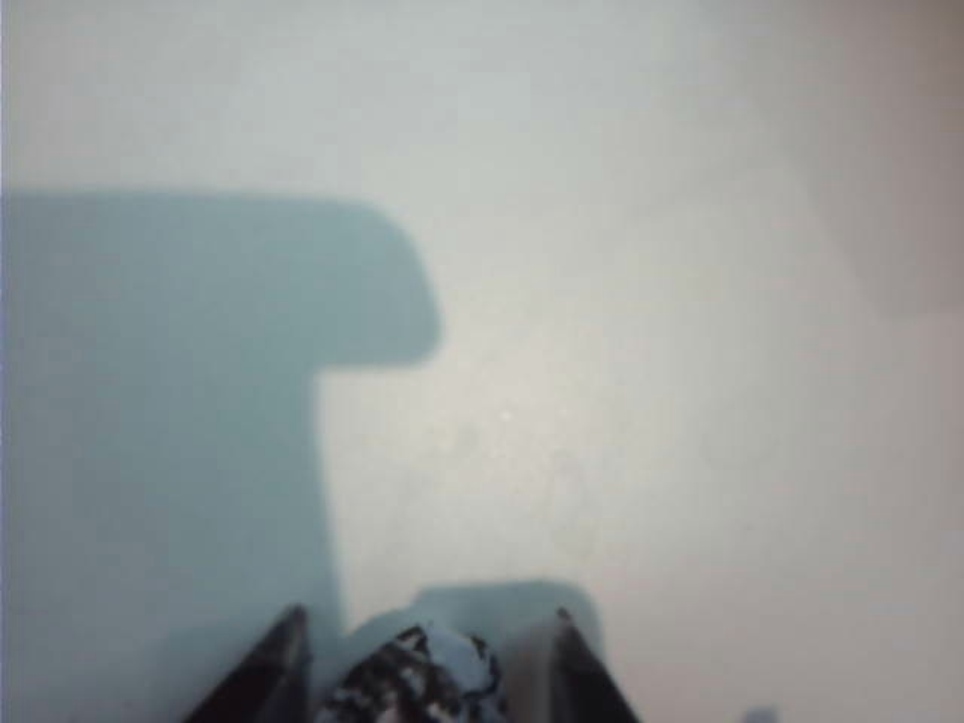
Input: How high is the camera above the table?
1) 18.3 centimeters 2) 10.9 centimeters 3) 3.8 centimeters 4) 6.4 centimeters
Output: 2
